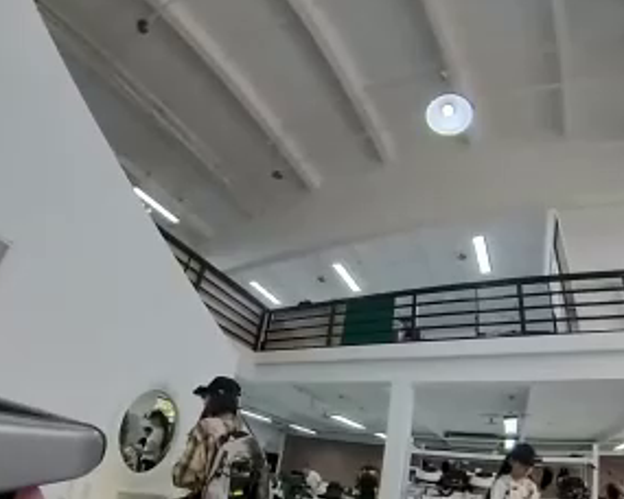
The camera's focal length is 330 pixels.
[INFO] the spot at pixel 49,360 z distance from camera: 1.44 m
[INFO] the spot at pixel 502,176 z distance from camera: 4.81 m
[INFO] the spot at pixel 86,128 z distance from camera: 2.00 m
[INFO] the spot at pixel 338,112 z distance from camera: 5.66 m
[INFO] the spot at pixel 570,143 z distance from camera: 4.45 m
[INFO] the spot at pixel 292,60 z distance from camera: 5.09 m
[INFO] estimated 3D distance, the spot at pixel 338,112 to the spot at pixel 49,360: 5.38 m
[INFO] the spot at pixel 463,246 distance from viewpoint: 6.34 m
